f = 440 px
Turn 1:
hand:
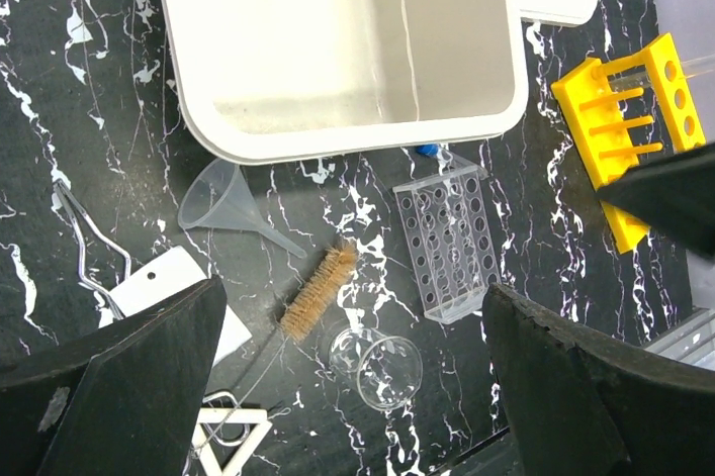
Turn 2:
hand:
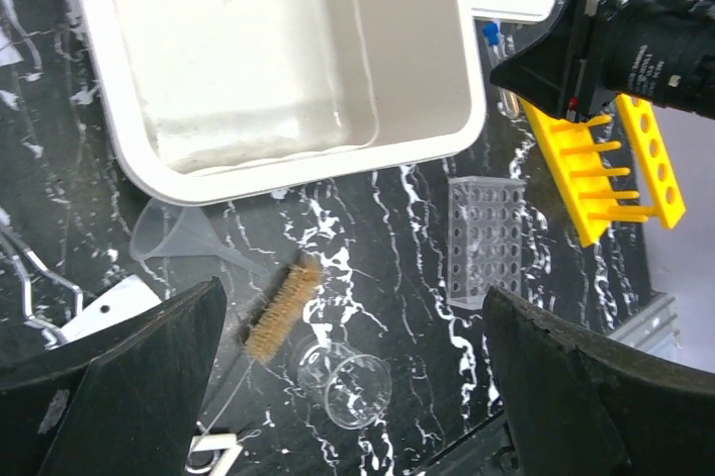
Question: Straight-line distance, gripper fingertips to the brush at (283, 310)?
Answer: Around 21.4 centimetres, I'd say.

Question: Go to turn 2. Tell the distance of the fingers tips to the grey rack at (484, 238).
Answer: Distance is 36.2 centimetres.

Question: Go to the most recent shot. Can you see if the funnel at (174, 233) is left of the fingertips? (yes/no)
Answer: yes

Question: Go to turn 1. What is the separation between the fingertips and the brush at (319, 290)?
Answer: That's about 21.4 centimetres.

